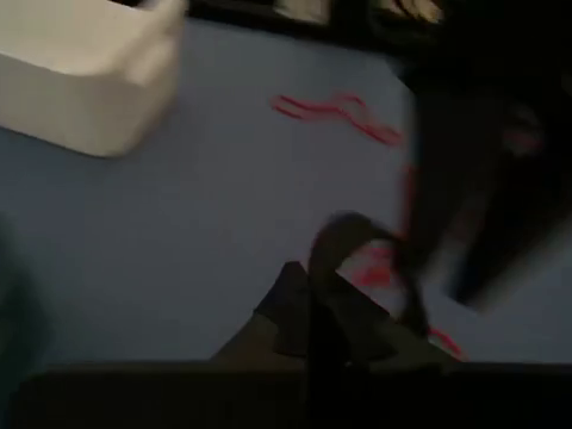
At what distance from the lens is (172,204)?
28.6cm

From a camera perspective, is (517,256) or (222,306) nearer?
(517,256)

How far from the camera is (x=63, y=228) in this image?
0.854 ft

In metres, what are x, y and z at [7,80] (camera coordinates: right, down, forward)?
(-0.188, -0.091, 0.255)

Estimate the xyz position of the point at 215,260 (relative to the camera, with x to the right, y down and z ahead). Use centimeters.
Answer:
(-4.9, 3.1, 26.4)

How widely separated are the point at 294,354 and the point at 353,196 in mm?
266

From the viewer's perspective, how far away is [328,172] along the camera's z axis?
13.01 inches

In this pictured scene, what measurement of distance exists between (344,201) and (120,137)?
183 millimetres

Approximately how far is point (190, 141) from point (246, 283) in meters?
0.14

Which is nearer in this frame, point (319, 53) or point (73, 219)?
point (73, 219)

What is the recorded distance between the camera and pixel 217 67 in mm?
399

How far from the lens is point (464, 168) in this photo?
11.4cm

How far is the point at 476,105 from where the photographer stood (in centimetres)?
11.5

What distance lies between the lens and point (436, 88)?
134mm

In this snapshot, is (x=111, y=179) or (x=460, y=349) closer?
(x=460, y=349)

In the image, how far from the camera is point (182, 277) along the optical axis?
0.829 feet

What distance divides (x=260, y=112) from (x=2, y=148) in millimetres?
214

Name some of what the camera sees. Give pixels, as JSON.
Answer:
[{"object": "thin black rubber band", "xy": [353, 238]}]
